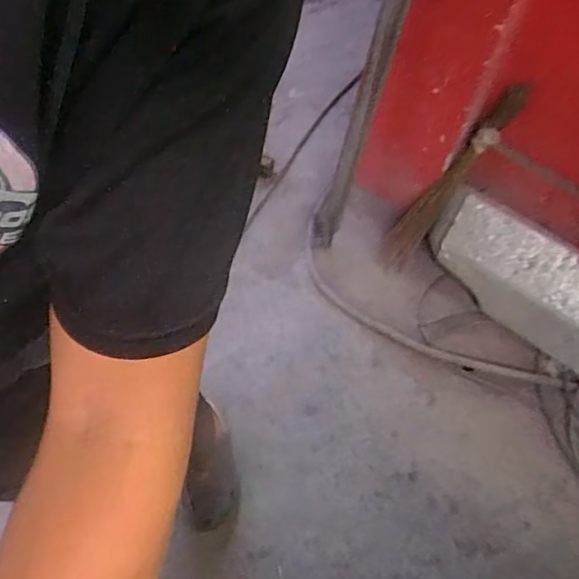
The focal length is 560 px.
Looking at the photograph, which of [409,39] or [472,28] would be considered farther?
[409,39]

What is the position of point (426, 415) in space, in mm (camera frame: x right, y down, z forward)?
(304, 279, 1245)

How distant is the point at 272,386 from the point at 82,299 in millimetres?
1060

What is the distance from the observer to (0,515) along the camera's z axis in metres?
1.17

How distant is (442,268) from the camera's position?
134.7 centimetres

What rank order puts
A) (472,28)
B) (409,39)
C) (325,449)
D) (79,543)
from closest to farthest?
(79,543)
(472,28)
(409,39)
(325,449)

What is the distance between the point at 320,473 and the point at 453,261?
58.1cm

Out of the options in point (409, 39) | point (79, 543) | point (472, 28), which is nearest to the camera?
point (79, 543)

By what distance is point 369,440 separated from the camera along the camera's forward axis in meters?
1.23

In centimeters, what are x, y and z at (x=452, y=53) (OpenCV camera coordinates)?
(29.8, -43.2, 102.6)

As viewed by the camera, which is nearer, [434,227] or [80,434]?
[80,434]

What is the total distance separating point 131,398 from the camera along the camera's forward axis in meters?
0.26

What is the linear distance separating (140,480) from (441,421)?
1.09m

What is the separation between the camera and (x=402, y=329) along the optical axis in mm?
1349

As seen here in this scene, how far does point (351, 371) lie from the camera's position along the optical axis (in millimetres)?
1295

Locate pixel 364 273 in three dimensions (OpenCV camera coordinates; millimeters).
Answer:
(185, -40, 1383)

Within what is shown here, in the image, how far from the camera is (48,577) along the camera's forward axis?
10.14 inches

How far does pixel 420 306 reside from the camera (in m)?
1.35

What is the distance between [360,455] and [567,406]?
18.62 inches

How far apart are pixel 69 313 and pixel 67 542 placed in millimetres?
109

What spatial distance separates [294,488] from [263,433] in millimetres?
134

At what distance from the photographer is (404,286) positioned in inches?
53.77

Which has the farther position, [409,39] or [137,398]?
[409,39]
